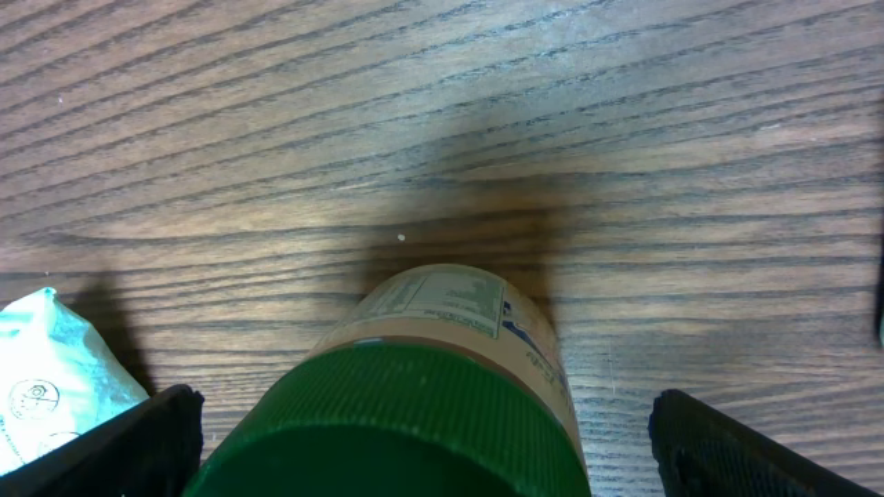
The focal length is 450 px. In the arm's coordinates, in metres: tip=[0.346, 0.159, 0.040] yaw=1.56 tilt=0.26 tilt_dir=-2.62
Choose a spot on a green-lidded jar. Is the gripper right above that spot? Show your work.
Green-lidded jar: at (421, 407)
Going straight down, the gripper lands at: (458, 327)
Error right in the picture ≈ 0.003 m
Error up in the picture ≈ 0.020 m (as if seen from straight overhead; perspective puts the point's pixel below the landing spot)
Picture right, in the arm's axes = (cos(yaw), sin(yaw)) = (cos(1.56), sin(1.56)) = (0.011, 1.000)
Picture up, in the arm's axes = (-sin(yaw), cos(yaw)) = (-1.000, 0.011)
Move = error right * picture right + error up * picture up = 0.003 * (0.011, 1.000) + 0.020 * (-1.000, 0.011) = (-0.020, 0.003) m
Target = tip + move = (0.346, 0.159) + (-0.020, 0.003) = (0.326, 0.162) m
Length of the move = sqrt((-0.020)^2 + 0.003^2) = 0.02022 m
Lined up (within 0.02 m)? 0.02022 >= 0.02, so no
